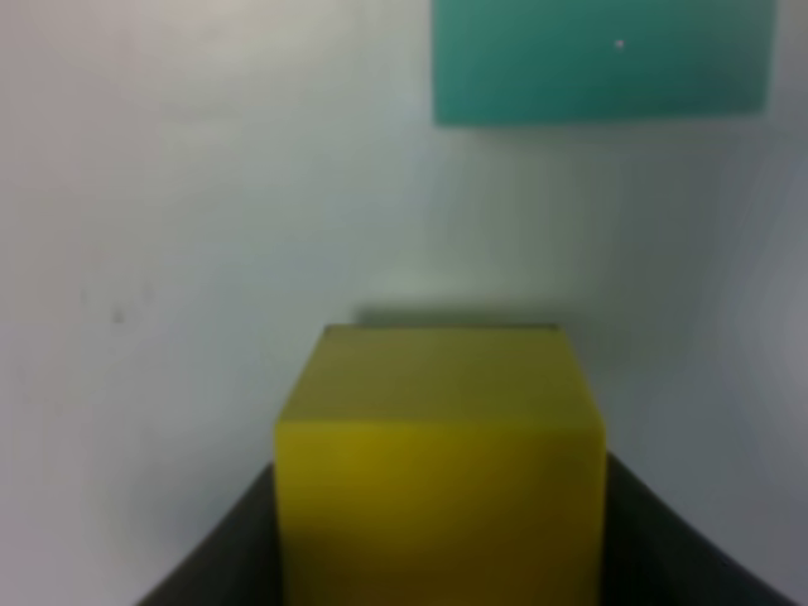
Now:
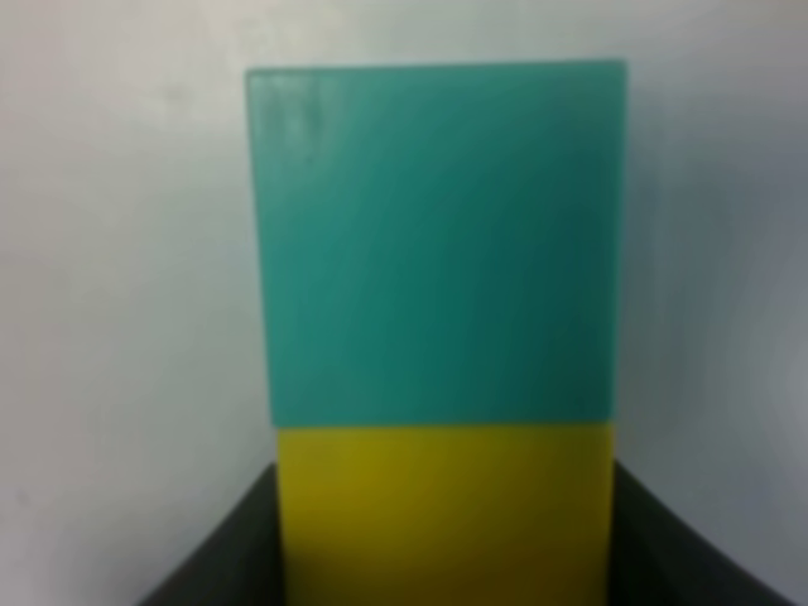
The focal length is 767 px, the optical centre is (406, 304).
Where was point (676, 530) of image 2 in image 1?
on the gripper
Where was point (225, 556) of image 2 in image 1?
on the gripper
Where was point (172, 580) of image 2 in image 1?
on the gripper
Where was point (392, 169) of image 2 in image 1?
out of view
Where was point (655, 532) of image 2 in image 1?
on the gripper
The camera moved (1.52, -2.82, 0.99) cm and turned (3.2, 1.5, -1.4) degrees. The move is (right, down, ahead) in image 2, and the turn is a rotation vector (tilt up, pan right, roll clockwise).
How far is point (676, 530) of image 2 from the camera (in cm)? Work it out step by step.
In image 1: it moves with the camera, so can't triangulate
Depth ≈ 10.2 cm
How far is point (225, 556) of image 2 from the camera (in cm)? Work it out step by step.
In image 1: it moves with the camera, so can't triangulate
Depth ≈ 9.8 cm
